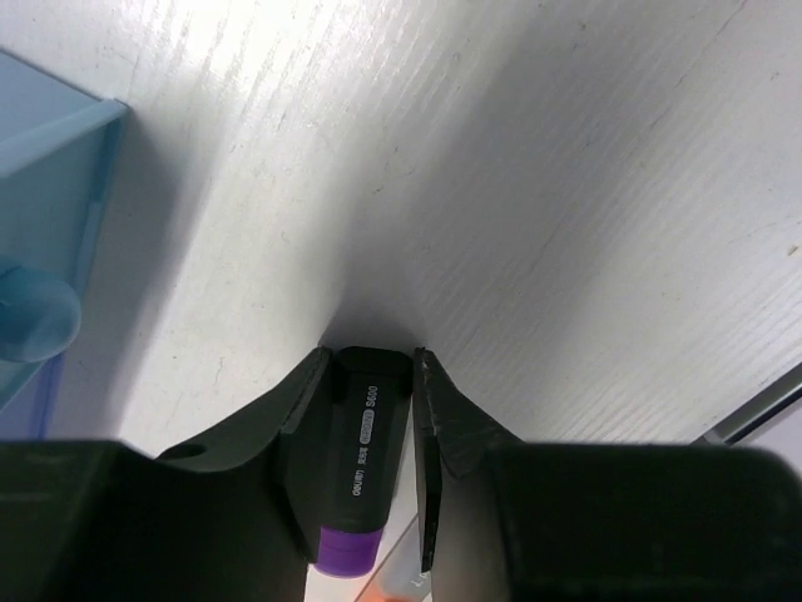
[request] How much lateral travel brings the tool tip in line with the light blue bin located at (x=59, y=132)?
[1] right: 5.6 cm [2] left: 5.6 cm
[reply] 2
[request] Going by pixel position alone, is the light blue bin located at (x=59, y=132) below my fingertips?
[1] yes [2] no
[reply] 2
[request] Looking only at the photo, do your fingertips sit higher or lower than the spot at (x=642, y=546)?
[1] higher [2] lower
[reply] 1
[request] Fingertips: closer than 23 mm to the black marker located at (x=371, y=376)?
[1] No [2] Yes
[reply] 2
